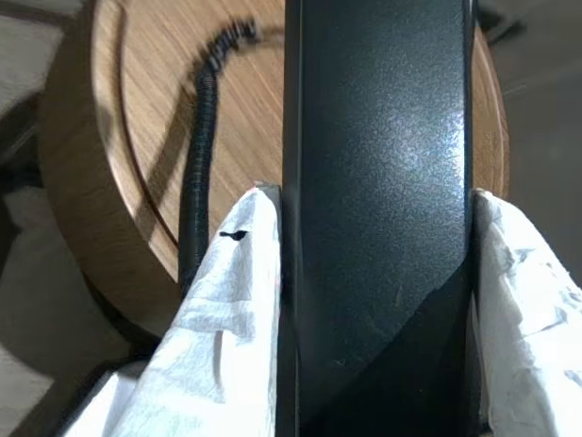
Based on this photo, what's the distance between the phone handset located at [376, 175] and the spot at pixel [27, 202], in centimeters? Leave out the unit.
89.0
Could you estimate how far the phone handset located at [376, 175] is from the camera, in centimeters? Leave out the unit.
10.0
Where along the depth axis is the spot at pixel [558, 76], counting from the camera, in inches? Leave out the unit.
45.6
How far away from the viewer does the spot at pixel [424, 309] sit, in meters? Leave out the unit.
0.097
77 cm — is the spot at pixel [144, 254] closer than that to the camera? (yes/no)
Yes.
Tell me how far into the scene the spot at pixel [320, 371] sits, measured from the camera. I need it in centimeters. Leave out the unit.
9.5
